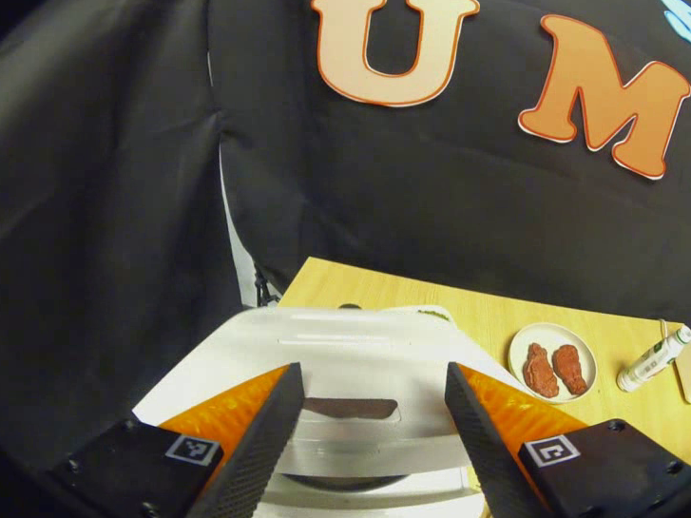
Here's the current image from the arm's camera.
Q1. Between the spot at pixel [412, 264] and the spot at pixel [191, 426], which is nearer the lens?
A1. The spot at pixel [191, 426].

Q2. Tell me the distance between the camera and the wooden table at [488, 313].
A2. 59.8 cm.

Q3. When you look at this picture and think about how far things are from the camera, which would you say is nearer, the spot at pixel [178, 60] or the spot at pixel [240, 270]?
A3. The spot at pixel [178, 60].

